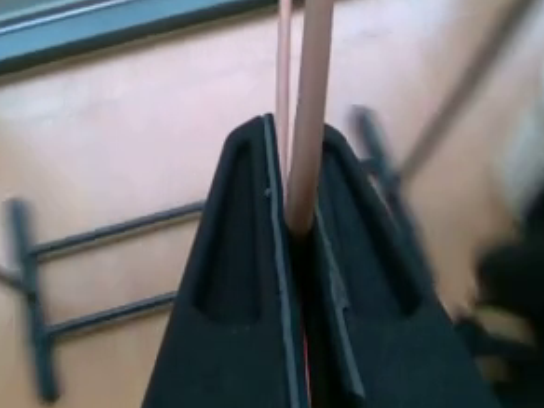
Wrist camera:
Point (421,170) sits 1.24 m from the camera.
Point (189,30) sits 1.26 m from the camera.
Point (0,17) sits 1.18 m from the camera.
Point (369,138) sits 1.22 m from the camera.
Point (187,84) sits 1.22 m from the camera.
Point (414,30) sits 1.28 m from the camera.
Seen from the camera, point (23,261) lies at a depth of 1.11 m.
